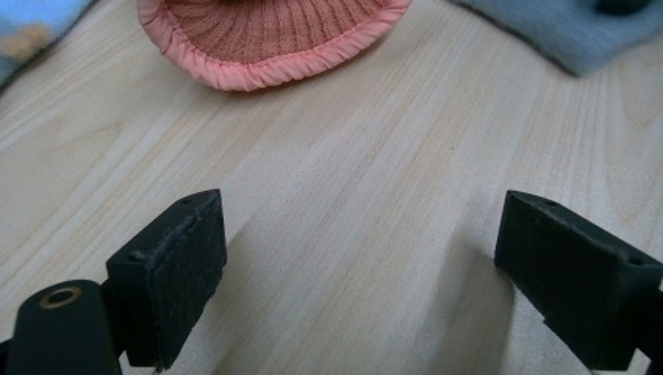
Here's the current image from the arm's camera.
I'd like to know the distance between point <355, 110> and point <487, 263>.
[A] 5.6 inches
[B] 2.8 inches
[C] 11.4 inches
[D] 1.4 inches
[B]
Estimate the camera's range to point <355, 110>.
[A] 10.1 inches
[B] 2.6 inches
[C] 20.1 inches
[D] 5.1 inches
[D]
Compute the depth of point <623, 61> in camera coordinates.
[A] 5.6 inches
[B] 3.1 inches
[A]
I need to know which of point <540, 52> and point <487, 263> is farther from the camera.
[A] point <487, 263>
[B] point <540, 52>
[B]
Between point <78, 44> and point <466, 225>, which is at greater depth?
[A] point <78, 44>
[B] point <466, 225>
[A]
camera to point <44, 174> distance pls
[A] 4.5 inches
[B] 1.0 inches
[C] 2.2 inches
[A]
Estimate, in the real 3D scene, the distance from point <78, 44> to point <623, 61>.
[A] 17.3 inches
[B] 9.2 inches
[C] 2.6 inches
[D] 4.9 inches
[B]
